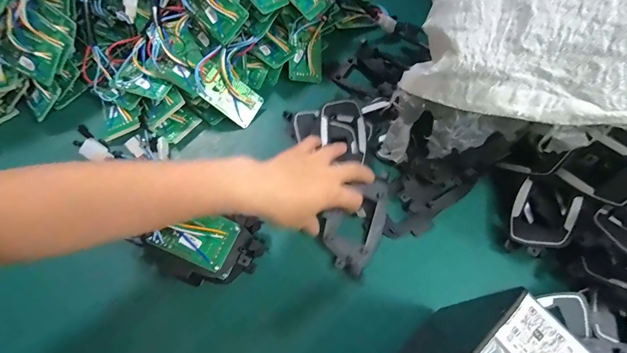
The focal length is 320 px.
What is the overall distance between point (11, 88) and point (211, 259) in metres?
0.334

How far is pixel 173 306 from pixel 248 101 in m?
0.258

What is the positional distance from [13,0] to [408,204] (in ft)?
1.702

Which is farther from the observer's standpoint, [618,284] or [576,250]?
[576,250]

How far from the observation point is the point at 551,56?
266 millimetres

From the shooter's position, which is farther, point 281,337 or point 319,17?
point 319,17

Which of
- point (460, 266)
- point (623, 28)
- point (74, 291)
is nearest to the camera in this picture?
point (623, 28)

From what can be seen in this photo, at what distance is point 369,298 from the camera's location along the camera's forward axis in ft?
1.045

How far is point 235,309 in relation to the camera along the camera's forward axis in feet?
1.039

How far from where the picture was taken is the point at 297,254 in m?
0.339

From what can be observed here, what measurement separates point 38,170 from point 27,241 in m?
0.050

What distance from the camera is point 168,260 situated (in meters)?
0.323

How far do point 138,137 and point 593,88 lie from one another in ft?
1.528

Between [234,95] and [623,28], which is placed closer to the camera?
[623,28]

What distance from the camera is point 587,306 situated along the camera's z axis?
0.995ft

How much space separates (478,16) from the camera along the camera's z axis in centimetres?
28.0

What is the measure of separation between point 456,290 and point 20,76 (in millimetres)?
561

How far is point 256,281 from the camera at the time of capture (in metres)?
0.328

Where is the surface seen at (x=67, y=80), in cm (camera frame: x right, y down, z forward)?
(-31.3, -12.2, 40.4)

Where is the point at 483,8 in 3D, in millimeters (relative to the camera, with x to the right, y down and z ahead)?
(150, -148, 279)

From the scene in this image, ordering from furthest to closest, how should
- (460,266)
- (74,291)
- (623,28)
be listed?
(460,266)
(74,291)
(623,28)

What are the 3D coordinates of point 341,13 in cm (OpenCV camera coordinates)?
(4.6, -26.5, 51.5)

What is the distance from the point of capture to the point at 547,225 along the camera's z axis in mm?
349
